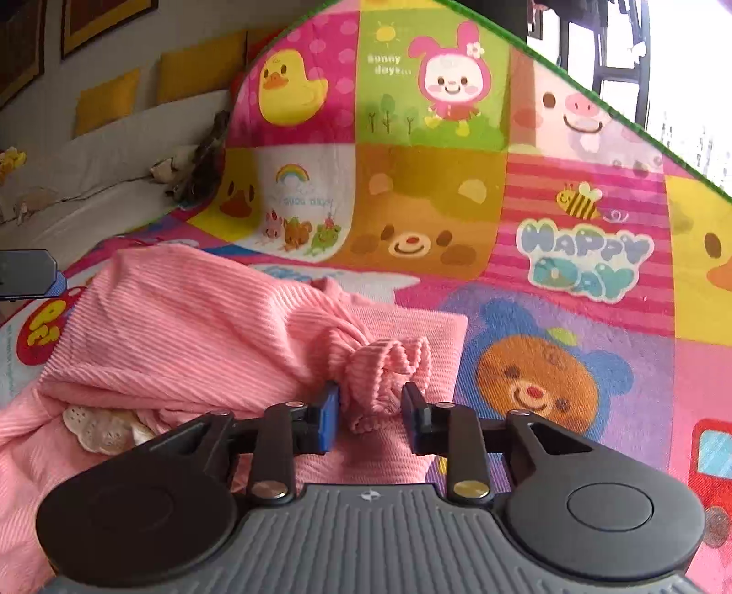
Estimate the camera's range to pixel (574, 358). Report lengths in metres.
Around 0.209m
what is distance of pixel (251, 78) to the camera
Report lengths in metres.
Around 0.417m
Need the closer of pixel (414, 320) and pixel (318, 104) to the camera.
Pixel (414, 320)
In terms of depth, which comes first from the camera: pixel (589, 66) or pixel (183, 441)?
Pixel (183, 441)
